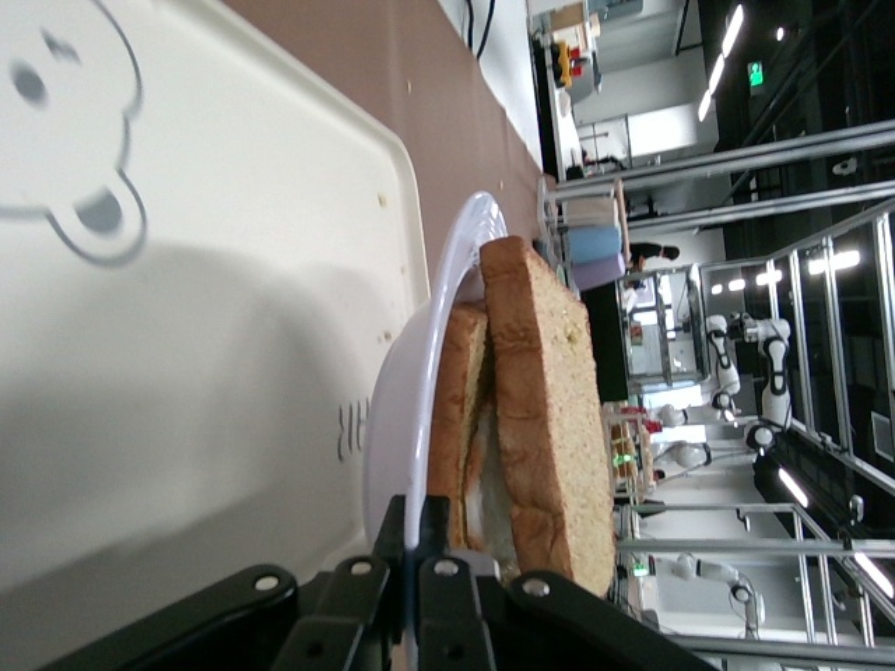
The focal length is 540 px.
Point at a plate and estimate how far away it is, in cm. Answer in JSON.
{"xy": [399, 422], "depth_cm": 16.8}
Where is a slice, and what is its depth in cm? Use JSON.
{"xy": [548, 401], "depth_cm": 19.4}
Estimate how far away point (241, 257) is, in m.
0.24
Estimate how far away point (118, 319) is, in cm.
17.8
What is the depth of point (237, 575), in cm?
11.3
